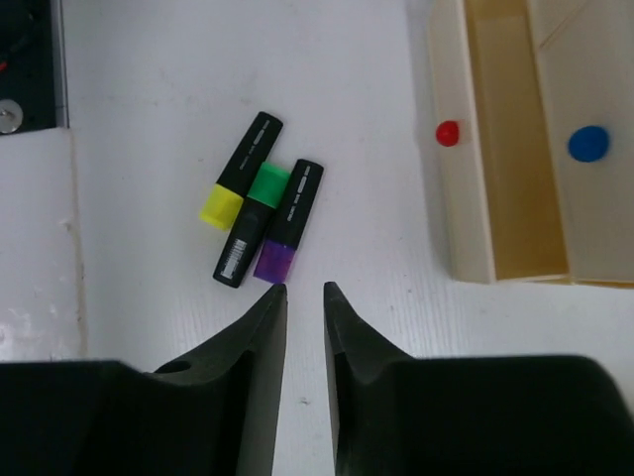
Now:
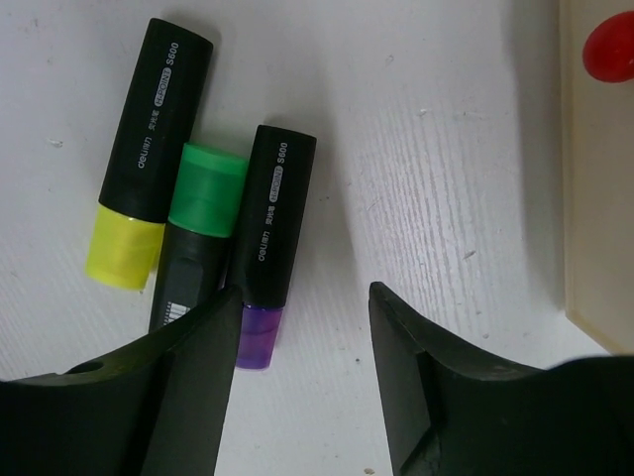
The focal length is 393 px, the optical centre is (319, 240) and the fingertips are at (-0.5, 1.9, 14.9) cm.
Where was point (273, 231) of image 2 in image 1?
[297, 207]
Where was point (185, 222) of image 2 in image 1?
[255, 197]
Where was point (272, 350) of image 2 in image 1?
[287, 273]
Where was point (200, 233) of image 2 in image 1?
[261, 202]
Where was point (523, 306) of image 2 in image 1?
[430, 273]
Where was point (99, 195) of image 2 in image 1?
[217, 180]
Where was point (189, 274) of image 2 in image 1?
[250, 224]
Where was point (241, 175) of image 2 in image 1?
[286, 178]
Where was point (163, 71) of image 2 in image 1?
[260, 131]
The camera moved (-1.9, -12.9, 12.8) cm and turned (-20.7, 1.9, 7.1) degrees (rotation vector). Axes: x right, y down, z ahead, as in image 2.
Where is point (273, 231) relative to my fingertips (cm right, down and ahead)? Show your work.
Same point in image 1: (297, 207)
Lens distortion: small
Without the rotation = (297, 207) rotated by (20.7, -1.9, -7.1) degrees = (267, 57)
Shift in y = 57 - 231 = -174 px
Pixels from centre = 57 - 240 = -183 px
Depth = (focal length * move down - pixels from centre * move ahead) / shift = (393 * (-12.9) - (-183) * 12.8) / (-174) = (-5069.7 - (-2342.4)) / (-174) = -2727.3 / (-174) = 15.7 cm
Right of the camera = (x - centre x) * depth / focal length = (273 - 319) * 15.7 / 393 = -1.8 cm
Down from the camera = (y - centre y) * depth / focal length = (231 - 240) * 15.7 / 393 = -0.4 cm
From the fingertips = (right, down, depth) - fingertips = (-1.8, -0.4, 15.7) - (-0.5, 1.9, 14.9) = (-1.3, -2.3, 0.8) cm
Would closing now pinch that exact spot? no
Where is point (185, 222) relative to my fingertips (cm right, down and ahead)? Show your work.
Same point in image 1: (255, 197)
Lens distortion: small
Without the rotation = (255, 197) rotated by (20.7, -1.9, -7.1) degrees = (219, 50)
Shift in y = 50 - 222 = -172 px
Pixels from centre = 50 - 240 = -190 px
Depth = (focal length * move down - pixels from centre * move ahead) / shift = (393 * (-12.9) - (-190) * 12.8) / (-172) = (-5069.7 - (-2432)) / (-172) = -2637.7 / (-172) = 15.3 cm
Right of the camera = (x - centre x) * depth / focal length = (185 - 319) * 15.3 / 393 = -5.2 cm
Down from the camera = (y - centre y) * depth / focal length = (222 - 240) * 15.3 / 393 = -0.7 cm
From the fingertips = (right, down, depth) - fingertips = (-5.2, -0.7, 15.3) - (-0.5, 1.9, 14.9) = (-4.7, -2.6, 0.4) cm
Would closing now pinch that exact spot? no
